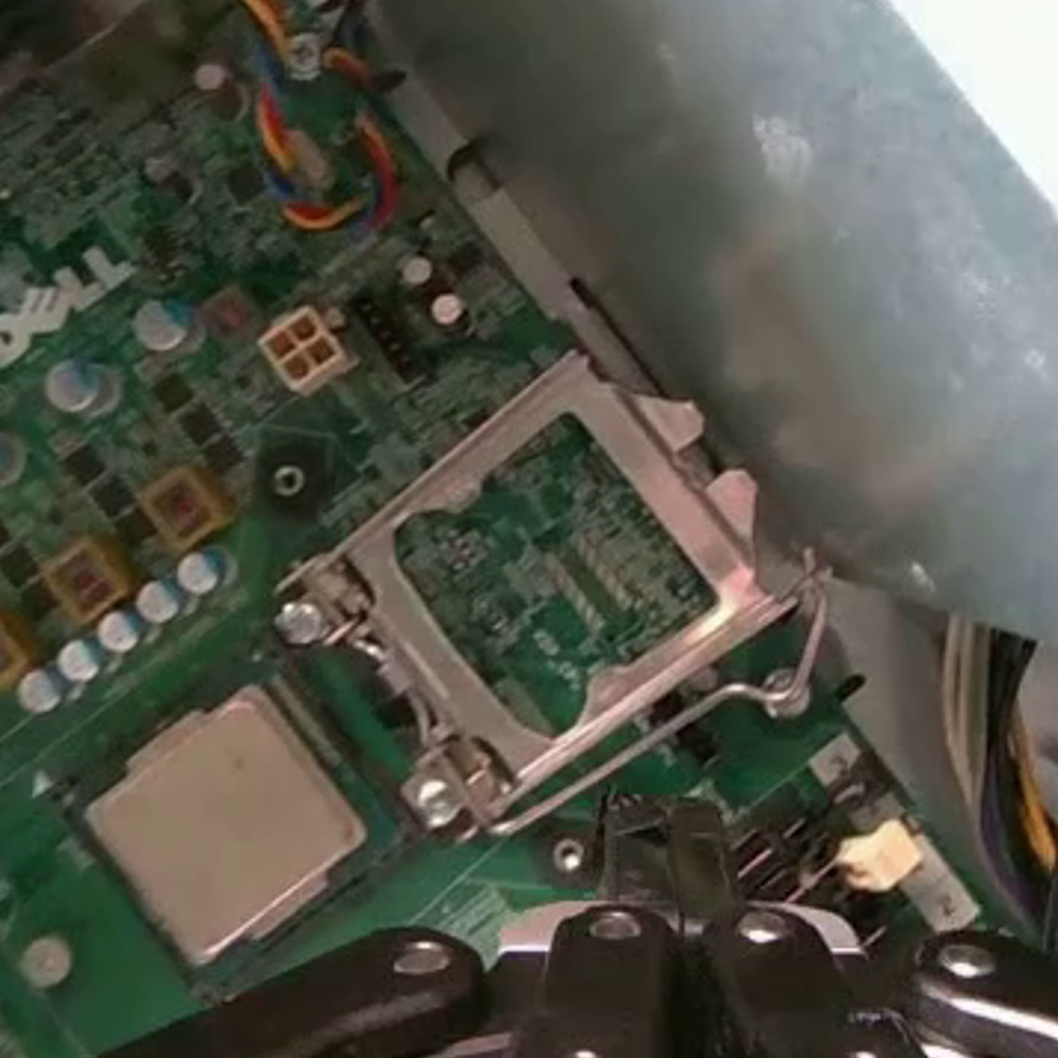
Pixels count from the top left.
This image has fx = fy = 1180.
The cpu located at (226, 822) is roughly 3.4 cm across.
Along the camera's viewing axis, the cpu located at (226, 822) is 18.0 cm out.
